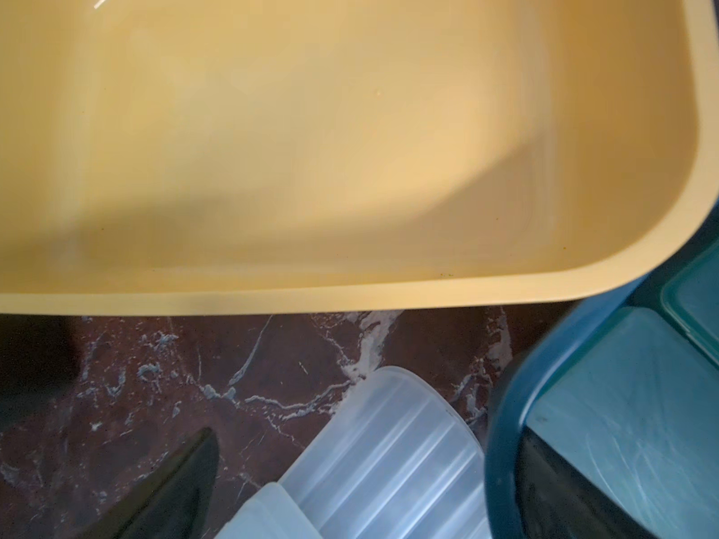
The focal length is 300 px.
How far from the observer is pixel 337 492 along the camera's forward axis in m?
0.146

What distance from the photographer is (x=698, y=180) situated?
86 millimetres

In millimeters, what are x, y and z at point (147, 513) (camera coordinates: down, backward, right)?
(49, -65, -46)

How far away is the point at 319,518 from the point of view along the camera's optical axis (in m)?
0.145

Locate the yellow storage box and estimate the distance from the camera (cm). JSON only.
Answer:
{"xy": [304, 141], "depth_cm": 18.9}

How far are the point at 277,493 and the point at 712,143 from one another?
0.199 meters

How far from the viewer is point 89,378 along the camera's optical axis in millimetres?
200

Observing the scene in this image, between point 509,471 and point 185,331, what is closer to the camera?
point 509,471

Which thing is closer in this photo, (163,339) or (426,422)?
(426,422)

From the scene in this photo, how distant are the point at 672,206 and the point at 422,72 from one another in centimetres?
14.2

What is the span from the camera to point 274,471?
17.0 cm

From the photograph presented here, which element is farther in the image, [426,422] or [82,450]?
[82,450]

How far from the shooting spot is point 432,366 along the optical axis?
0.531 ft

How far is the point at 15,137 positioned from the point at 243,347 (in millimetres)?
197

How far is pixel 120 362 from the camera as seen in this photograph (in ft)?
0.649

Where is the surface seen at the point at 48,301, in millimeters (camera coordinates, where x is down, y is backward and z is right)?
(12, -124, -127)

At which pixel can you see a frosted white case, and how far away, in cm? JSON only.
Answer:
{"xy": [388, 448], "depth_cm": 14.5}

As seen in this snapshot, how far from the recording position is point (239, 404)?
179mm

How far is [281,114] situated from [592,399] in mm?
218
